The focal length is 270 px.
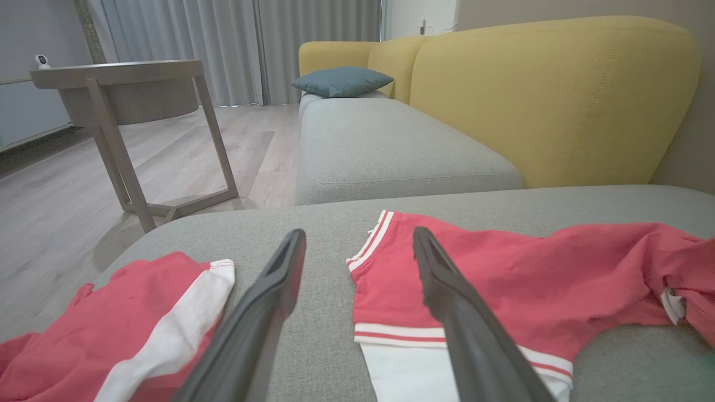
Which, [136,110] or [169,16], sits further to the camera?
[169,16]

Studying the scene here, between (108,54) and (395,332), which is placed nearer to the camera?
(395,332)

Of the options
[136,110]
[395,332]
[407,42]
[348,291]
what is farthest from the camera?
[407,42]

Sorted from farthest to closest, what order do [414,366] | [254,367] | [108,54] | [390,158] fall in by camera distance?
[108,54] → [390,158] → [414,366] → [254,367]

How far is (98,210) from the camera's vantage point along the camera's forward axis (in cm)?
114.3

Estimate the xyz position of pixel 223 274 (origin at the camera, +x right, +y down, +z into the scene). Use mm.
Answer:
(-138, 63, 277)

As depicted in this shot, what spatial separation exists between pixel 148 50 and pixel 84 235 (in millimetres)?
3095

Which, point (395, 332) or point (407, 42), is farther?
point (407, 42)

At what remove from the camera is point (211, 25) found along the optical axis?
2.975m

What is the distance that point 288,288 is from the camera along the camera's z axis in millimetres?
82

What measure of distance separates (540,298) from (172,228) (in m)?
0.464

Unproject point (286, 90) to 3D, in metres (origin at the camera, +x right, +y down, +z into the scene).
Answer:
(-0.896, -1.544, 3.400)

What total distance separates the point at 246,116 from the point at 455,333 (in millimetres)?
3161

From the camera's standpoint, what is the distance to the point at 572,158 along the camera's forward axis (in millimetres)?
613

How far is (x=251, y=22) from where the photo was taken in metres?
3.009

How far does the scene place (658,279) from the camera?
0.742 ft

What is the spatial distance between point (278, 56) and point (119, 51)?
1.772 metres

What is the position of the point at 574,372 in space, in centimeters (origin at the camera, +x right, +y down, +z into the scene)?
(16.3, 12.0, 19.7)

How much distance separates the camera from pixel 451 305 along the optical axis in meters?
0.074

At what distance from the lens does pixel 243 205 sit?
1193 millimetres

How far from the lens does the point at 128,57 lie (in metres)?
2.908

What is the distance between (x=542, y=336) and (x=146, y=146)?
98.37 inches

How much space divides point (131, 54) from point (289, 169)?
9.882 ft
